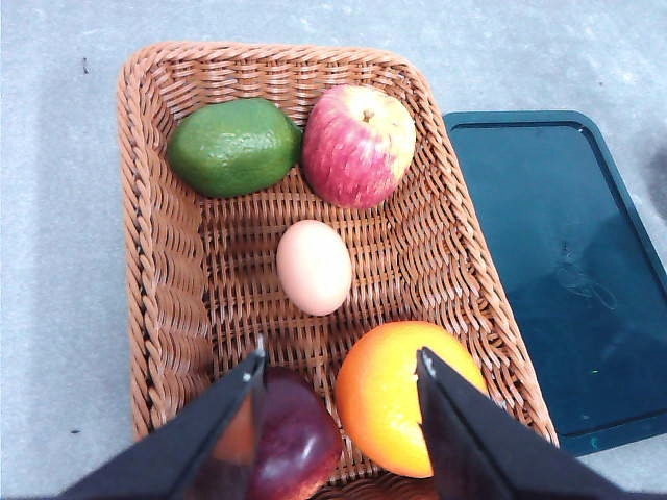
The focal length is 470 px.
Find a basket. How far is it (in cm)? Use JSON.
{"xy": [204, 292], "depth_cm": 28.4}
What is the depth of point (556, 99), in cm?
45.0
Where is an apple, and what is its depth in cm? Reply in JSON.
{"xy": [360, 135], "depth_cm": 27.3}
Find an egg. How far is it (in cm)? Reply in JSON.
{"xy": [314, 263], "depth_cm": 26.6}
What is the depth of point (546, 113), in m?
0.428
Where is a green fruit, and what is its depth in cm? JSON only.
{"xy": [237, 146], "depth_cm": 27.3}
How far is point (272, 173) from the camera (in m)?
0.295
